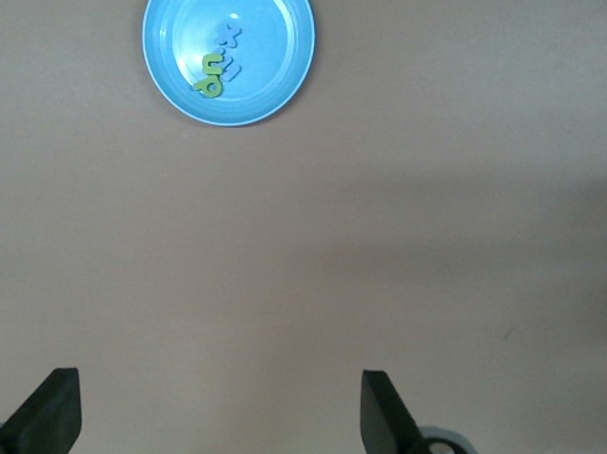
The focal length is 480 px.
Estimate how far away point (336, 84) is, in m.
0.576
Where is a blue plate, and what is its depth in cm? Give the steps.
Pixel: (228, 26)
Opposite edges: (143, 35), (314, 35)
Size in pixels = 314 − 143 = 171 px
Physical size ≈ 19.8 cm
Depth = focal length × physical size ÷ size in pixels = 480 × 19.8 ÷ 171 = 55.6 cm
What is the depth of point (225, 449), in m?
0.678
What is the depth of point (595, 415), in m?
0.647
